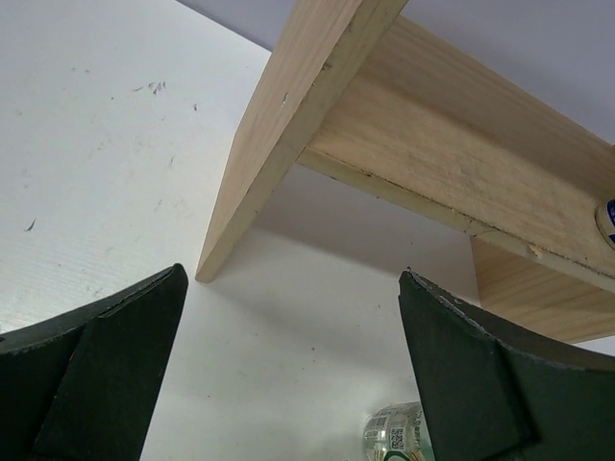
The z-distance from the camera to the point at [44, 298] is 29.7 cm.
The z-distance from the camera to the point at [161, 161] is 40.0 cm.
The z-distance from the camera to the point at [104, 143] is 37.9 cm.
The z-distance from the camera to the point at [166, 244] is 36.2 cm.
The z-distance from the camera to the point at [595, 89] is 53.8 cm.
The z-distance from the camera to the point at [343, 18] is 14.9 cm.
